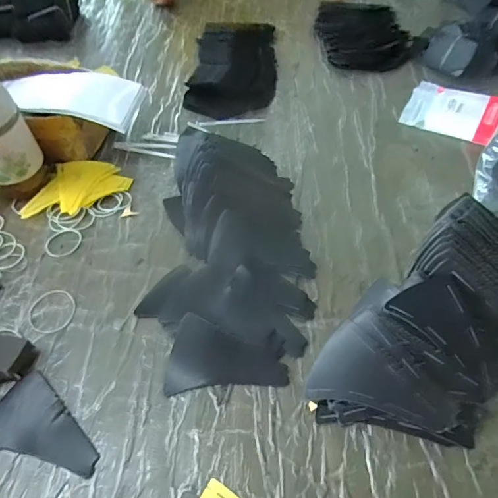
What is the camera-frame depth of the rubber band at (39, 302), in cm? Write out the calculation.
Edge pixels: (27, 312), (75, 312)
Physical size across the line of sight: about 5.6 cm
Size in pixels = 75 - 27 = 48 px
Focal length: about 410 px
Depth = focal length * physical size / size in pixels = 410 * 5.6 / 48 = 47.8 cm
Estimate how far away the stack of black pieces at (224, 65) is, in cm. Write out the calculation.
Edge pixels: (228, 23), (228, 118)
Physical size across the line of sight: about 17.9 cm
Size in pixels = 118 - 23 = 95 px
Depth = focal length * physical size / size in pixels = 410 * 17.9 / 95 = 77.3 cm
